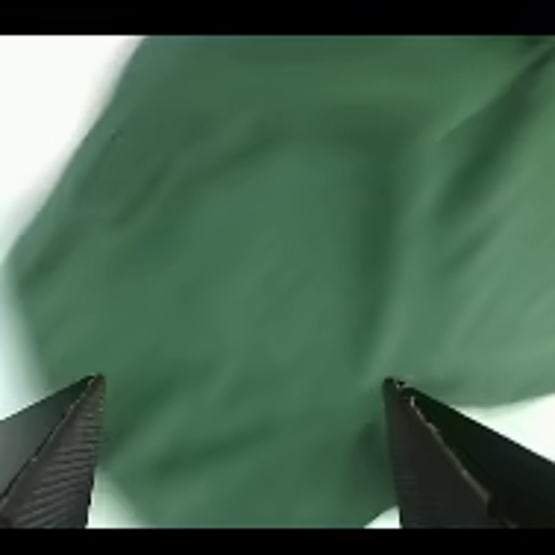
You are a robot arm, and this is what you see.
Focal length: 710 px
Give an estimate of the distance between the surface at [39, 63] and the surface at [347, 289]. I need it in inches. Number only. 6.9
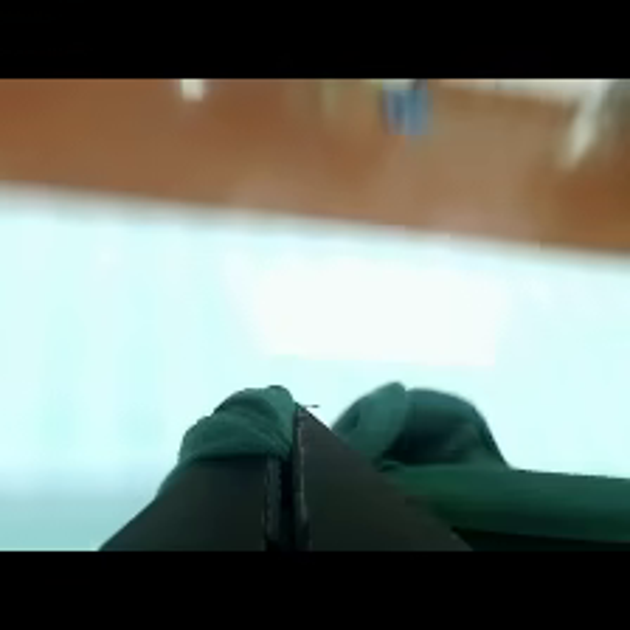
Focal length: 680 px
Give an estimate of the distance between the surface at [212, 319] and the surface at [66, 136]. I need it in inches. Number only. 11.3
